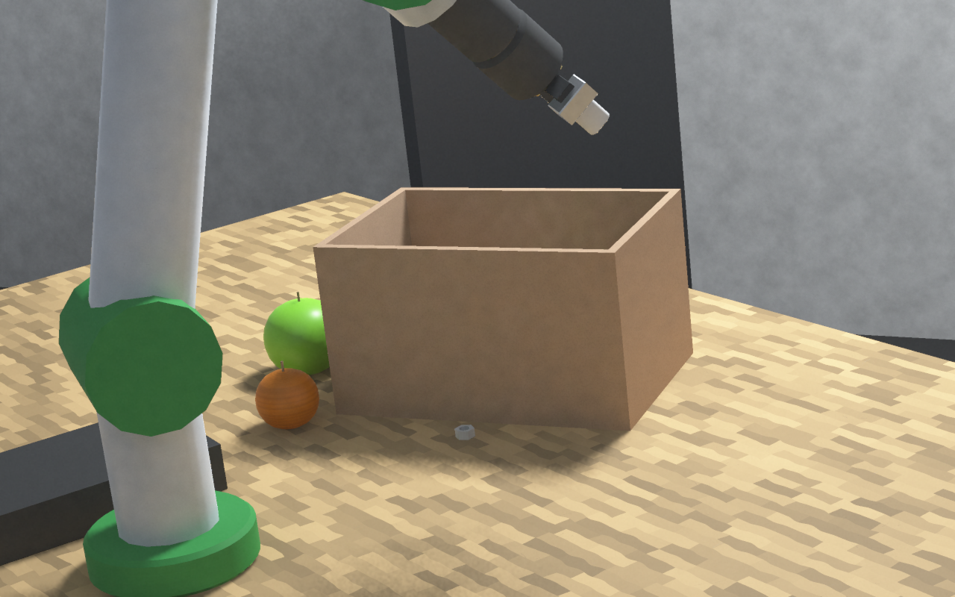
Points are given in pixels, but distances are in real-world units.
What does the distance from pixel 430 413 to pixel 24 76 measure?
3.38 metres

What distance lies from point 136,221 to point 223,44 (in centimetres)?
325.1

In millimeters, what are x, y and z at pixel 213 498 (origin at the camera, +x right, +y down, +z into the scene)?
(-215, 163, 1582)

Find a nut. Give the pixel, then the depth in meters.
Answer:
(465,432), 1.788 meters

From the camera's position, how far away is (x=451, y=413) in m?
1.84

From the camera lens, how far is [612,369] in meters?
1.76

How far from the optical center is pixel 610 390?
1.76 m

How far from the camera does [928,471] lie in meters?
1.62

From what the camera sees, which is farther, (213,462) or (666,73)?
(666,73)

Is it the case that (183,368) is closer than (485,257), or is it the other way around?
(183,368)

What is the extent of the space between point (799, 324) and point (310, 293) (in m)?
0.59

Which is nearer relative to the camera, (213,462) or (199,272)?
(213,462)

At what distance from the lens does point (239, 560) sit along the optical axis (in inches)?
61.64

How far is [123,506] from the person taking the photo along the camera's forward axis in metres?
1.56

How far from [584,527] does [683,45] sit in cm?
269.1

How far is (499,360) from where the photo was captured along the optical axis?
5.899ft

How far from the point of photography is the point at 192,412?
4.976 feet

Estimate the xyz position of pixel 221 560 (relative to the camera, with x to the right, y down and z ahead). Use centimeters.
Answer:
(-20.4, 20.8, 155.0)
